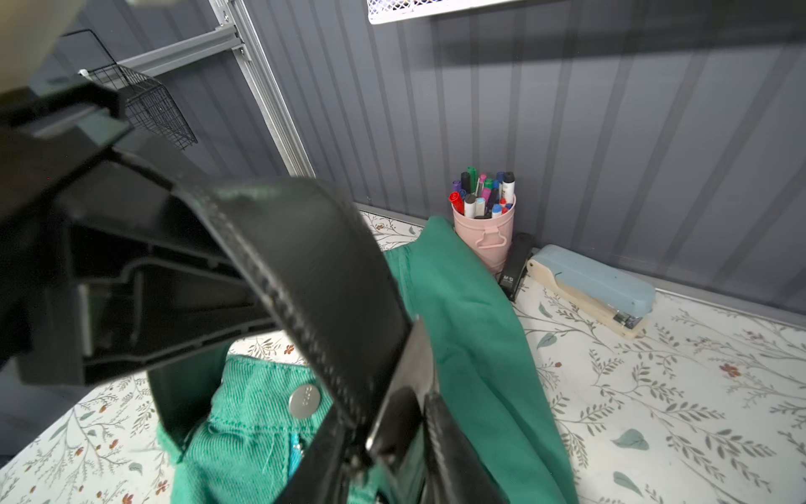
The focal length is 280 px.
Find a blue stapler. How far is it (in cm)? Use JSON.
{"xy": [617, 298], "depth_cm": 34.4}
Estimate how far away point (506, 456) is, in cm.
26.8
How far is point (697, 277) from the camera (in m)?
0.396
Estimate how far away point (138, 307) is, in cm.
8.8
